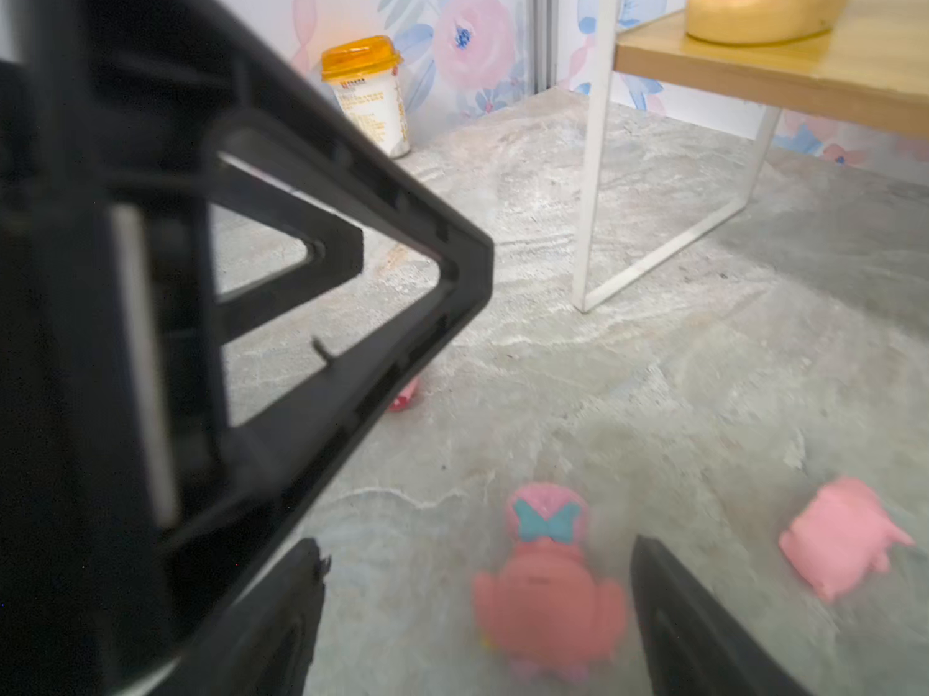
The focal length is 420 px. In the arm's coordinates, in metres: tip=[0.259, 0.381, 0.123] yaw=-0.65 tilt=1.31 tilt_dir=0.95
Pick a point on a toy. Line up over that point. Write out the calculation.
Toy: at (549, 614)
Going straight down, the gripper lands at: (509, 664)
Gap right in the image ~ 0.016 m
Gap up in the image ~ 0.011 m
Image right, in the arm's axes = (cos(yaw), sin(yaw)) = (cos(-0.65), sin(-0.65)) = (0.796, -0.605)
Image up, in the arm's axes = (-sin(yaw), cos(yaw)) = (0.605, 0.796)
Move = gap right * image right + gap up * image up = 0.016 * (0.796, -0.605) + 0.011 * (0.605, 0.796) = (0.019, -0.001) m
New position = tip + move = (0.259, 0.381) + (0.019, -0.001) = (0.278, 0.380) m
Distance to move = sqrt(0.019**2 + (-0.001)**2) = 0.019 m
Lined up before moving (within 0.02 m)? 0.019 < 0.02, so yes
